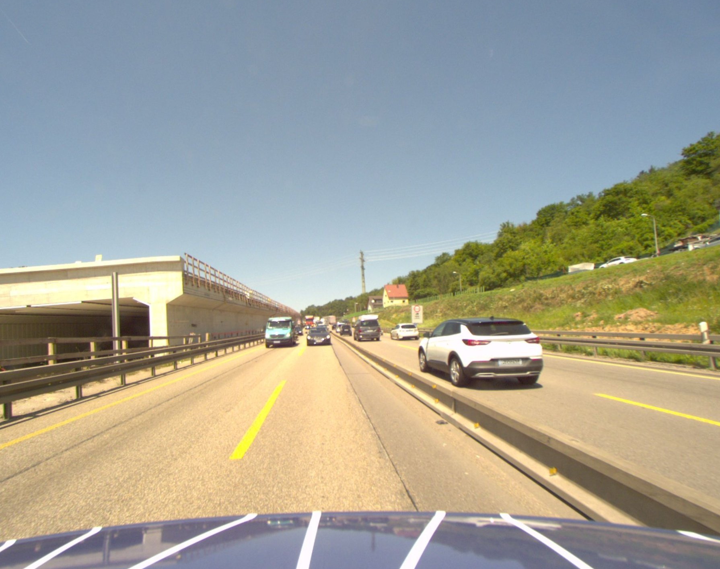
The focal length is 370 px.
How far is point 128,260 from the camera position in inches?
865

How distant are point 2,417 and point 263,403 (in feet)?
15.5

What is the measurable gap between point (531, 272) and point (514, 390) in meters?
82.1

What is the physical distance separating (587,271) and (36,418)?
5621 centimetres

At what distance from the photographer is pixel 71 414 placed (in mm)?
6659

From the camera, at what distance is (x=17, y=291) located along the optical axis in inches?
832

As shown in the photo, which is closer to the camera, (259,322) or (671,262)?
(671,262)

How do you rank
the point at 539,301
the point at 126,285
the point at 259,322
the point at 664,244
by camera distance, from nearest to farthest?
the point at 126,285 → the point at 539,301 → the point at 259,322 → the point at 664,244

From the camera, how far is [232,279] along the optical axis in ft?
114

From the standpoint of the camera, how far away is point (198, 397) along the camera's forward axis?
8.33 meters

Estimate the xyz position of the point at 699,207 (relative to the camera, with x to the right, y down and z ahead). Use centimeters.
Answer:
(5646, -1232, 7149)

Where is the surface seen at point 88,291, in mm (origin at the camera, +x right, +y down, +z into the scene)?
(-17509, 414, 21637)

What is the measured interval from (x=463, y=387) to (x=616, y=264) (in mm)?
50676

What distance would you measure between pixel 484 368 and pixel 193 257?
886 inches

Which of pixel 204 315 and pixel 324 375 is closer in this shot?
pixel 324 375

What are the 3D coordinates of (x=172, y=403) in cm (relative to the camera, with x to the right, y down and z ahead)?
(-438, 273, 776)

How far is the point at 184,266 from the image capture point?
900 inches

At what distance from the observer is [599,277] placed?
147 feet

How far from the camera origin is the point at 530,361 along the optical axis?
6597mm

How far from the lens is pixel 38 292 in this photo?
69.8ft

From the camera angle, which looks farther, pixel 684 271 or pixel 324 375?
pixel 684 271

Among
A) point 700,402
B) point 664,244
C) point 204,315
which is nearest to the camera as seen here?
point 700,402

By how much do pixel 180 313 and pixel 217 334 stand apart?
4026 millimetres
